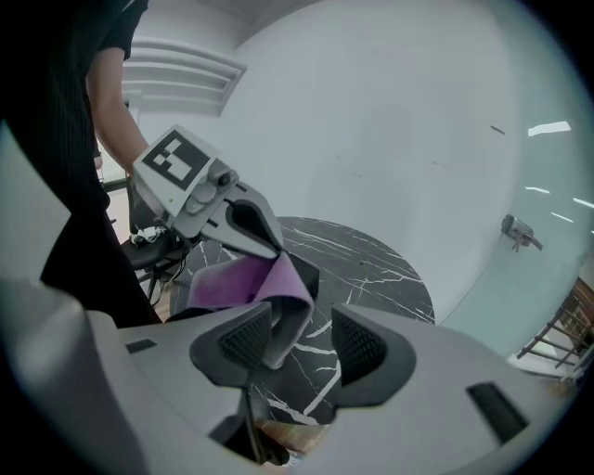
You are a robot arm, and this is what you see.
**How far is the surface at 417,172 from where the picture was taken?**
The surface at 417,172 sits about 50 cm away.

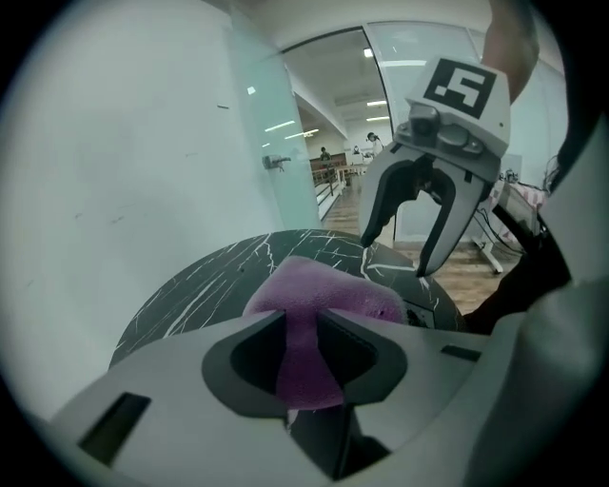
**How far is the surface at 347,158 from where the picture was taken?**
The surface at 347,158 sits about 375 cm away.

